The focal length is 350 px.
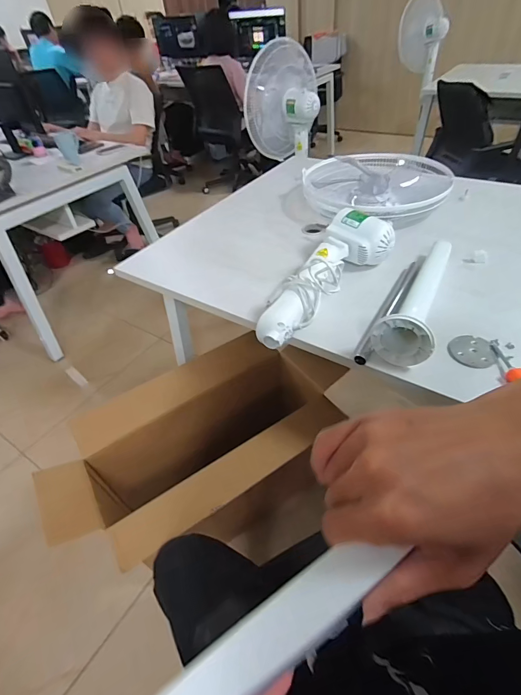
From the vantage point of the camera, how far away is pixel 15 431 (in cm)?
182.3

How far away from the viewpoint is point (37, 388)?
75.02 inches

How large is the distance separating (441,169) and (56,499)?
1429 mm

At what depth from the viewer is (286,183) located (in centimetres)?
135.1

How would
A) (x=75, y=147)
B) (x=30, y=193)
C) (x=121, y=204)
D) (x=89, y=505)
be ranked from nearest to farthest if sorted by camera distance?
1. (x=89, y=505)
2. (x=30, y=193)
3. (x=75, y=147)
4. (x=121, y=204)

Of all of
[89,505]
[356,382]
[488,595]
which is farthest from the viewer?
[356,382]

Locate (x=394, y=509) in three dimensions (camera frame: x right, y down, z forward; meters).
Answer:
(0.060, 0.073, 0.155)

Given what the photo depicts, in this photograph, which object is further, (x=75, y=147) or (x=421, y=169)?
(x=75, y=147)

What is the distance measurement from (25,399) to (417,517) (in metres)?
2.172

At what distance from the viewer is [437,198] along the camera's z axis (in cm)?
107.2

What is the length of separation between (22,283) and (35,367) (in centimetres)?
48.3

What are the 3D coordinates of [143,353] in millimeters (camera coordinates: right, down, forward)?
(-667, 39, 2022)

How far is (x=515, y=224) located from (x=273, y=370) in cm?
83.2

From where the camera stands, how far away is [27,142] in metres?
2.086

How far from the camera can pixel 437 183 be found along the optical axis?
3.823 feet

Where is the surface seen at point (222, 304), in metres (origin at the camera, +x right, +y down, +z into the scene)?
(-0.123, -0.139, 1.159)

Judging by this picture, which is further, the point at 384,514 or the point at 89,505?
the point at 89,505

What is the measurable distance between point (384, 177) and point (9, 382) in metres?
2.002

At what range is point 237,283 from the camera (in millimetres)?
1152

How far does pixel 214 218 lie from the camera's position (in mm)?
1317

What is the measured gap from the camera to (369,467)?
0.167 metres

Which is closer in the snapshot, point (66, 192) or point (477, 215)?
point (477, 215)

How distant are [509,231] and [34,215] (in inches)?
77.33
